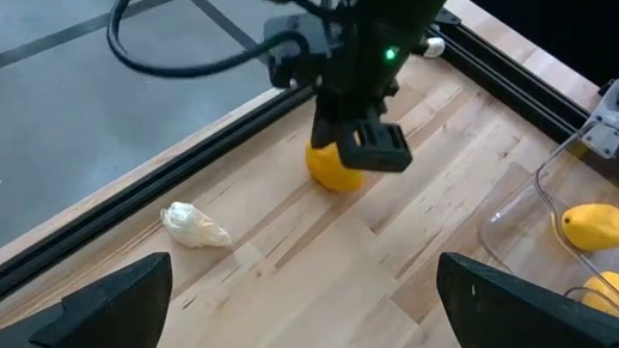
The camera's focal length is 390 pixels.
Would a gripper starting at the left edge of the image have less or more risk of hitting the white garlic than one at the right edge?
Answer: more
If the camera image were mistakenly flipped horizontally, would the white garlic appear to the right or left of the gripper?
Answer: right
